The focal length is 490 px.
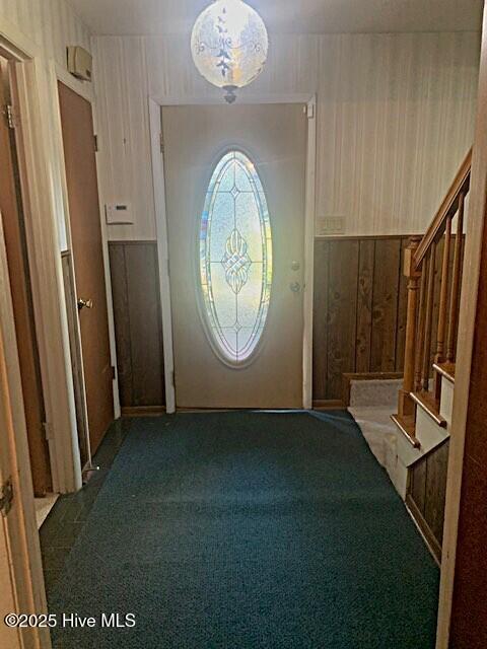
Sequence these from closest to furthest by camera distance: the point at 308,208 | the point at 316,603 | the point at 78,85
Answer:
the point at 316,603 → the point at 78,85 → the point at 308,208

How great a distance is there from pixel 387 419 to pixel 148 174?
86.8 inches

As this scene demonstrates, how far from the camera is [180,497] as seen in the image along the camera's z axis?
2.45m

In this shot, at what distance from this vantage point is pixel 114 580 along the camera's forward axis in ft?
6.25

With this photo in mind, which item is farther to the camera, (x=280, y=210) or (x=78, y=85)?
(x=280, y=210)

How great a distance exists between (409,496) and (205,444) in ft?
3.99

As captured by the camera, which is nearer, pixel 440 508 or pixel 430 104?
pixel 440 508

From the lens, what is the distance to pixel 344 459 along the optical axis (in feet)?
9.14

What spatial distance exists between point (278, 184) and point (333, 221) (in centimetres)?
43

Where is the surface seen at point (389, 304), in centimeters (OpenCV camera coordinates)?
(99, -13, 335)

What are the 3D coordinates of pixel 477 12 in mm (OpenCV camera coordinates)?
(1267, -1690, 2676)

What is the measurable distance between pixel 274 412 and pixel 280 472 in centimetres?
79

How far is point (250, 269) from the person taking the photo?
3.26 m

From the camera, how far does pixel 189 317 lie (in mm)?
3332

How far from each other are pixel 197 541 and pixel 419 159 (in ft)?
8.54

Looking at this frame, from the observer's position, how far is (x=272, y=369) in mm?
3404

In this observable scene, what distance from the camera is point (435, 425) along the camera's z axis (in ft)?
6.67

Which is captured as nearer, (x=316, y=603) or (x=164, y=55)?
(x=316, y=603)

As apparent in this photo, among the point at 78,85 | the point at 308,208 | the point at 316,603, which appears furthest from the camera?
the point at 308,208

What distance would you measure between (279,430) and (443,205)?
68.2 inches

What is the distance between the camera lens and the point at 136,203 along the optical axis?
10.4ft

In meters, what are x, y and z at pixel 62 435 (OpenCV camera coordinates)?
(-0.89, 0.55, 2.44)

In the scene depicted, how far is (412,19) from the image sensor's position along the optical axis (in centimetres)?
276
